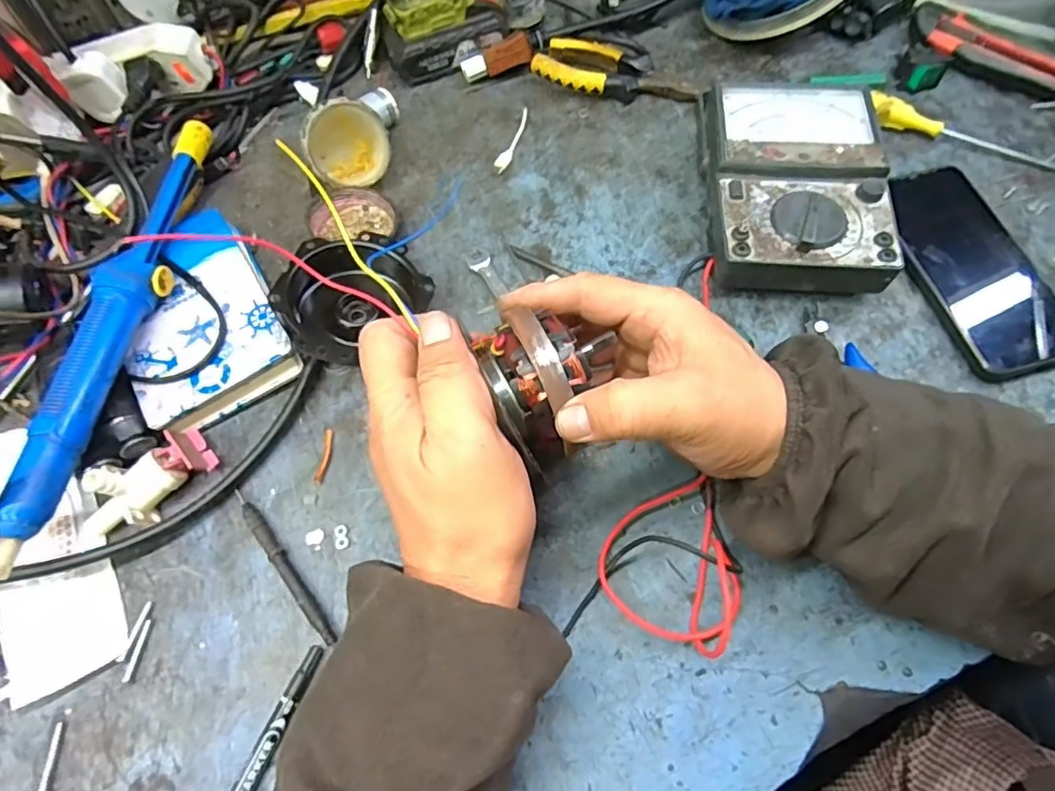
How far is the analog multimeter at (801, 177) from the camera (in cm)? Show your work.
Opposite edges: (804, 86), (804, 293)
Actual size parallel to the image plane ≈ 14.6 cm
Size in the image = 293 - 86 = 207 px
Focal length ≈ 570 px
Depth = focal length * actual size / size in the image = 570 * 14.6 / 207 = 40.2 cm
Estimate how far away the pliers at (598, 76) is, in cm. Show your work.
Opposite edges: (534, 53), (702, 95)
Actual size parallel to the image plane ≈ 14.5 cm
Size in the image = sqrt((702 - 534)^2 + (95 - 53)^2) = 173 px
Depth = focal length * actual size / size in the image = 570 * 14.5 / 173 = 47.8 cm
